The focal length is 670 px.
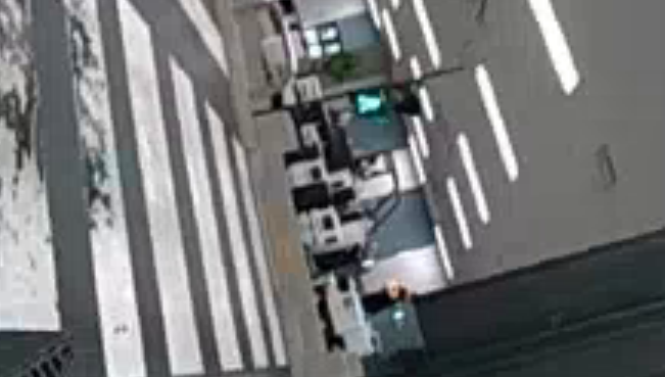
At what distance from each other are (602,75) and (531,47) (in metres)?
1.23

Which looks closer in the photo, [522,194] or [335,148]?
[522,194]

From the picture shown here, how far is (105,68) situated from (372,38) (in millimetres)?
6112

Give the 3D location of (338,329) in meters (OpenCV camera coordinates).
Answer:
(0.075, 1.947, 9.438)

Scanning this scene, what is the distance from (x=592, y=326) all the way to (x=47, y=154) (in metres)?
1.96

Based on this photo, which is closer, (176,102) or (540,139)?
(176,102)

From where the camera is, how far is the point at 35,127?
2.43 m

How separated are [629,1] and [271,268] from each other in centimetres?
451.8

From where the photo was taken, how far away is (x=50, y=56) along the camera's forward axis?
2.71 meters

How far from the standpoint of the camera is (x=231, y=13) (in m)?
7.39

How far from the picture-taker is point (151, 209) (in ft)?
11.68

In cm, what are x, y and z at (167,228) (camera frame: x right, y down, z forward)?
(-93.0, 21.8, 373.4)

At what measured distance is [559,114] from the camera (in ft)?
16.49

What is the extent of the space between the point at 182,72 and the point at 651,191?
3.34 metres

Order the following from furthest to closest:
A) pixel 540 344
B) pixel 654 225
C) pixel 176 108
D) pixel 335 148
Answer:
pixel 335 148
pixel 176 108
pixel 654 225
pixel 540 344

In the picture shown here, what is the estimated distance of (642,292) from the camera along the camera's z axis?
161.8cm

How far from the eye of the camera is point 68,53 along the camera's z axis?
113.91 inches

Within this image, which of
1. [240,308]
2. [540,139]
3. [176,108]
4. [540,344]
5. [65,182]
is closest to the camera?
[540,344]

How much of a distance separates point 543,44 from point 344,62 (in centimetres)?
433.5

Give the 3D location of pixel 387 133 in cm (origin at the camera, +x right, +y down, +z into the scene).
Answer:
(82.6, -85.0, 1009.4)

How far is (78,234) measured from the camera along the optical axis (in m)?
2.59

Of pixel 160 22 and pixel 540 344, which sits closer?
pixel 540 344

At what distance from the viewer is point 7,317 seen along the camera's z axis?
198.8 centimetres
